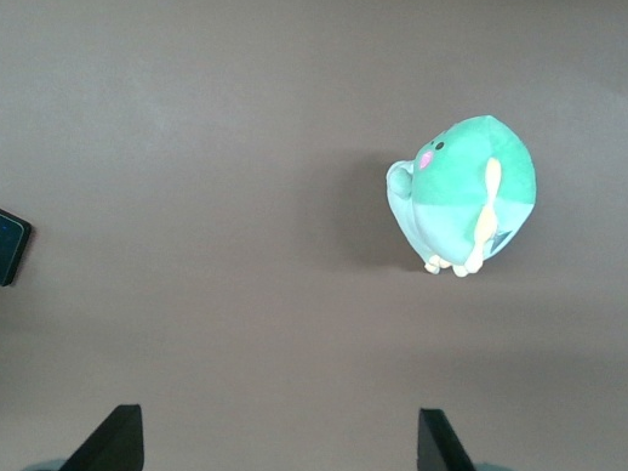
> In the gripper's own coordinates, how far up or down is the green plush from its approach axis? Reply in plain English.
Should be 7.4 centimeters up.
> Does the green plush lie left or right of the jaws? Reply in plain English.
Right for the green plush.
> Is the green plush still farther away than 50 centimeters along the line the tool tip is pointing?
no
